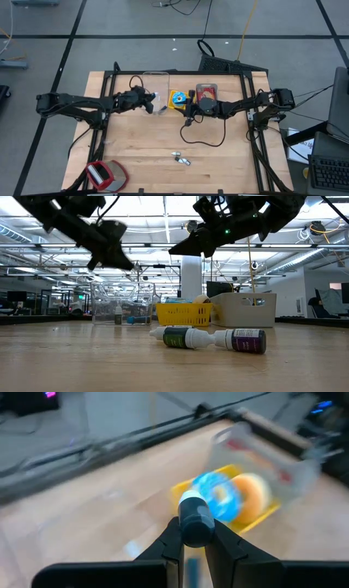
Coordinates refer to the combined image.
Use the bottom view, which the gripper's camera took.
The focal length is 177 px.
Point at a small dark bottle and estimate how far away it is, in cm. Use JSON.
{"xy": [194, 522], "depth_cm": 8.2}
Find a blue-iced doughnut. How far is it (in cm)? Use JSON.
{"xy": [219, 496], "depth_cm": 25.8}
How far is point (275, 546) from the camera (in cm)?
30.4
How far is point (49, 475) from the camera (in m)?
0.29
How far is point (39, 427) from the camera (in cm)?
166.2
